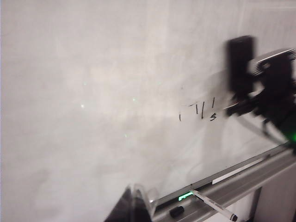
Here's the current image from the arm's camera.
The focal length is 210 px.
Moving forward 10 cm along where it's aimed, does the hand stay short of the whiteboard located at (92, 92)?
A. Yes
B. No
A
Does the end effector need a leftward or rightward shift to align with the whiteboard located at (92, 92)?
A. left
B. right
A
